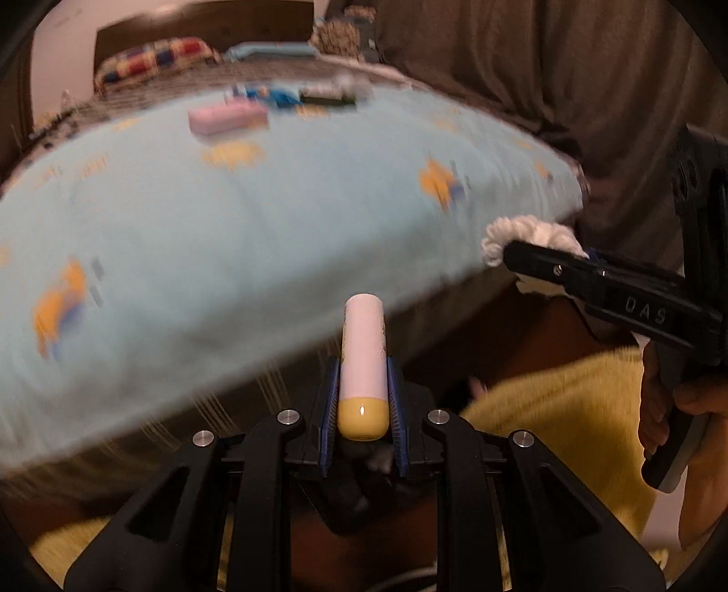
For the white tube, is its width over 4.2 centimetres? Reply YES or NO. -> NO
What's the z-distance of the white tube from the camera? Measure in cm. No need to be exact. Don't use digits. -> eleven centimetres
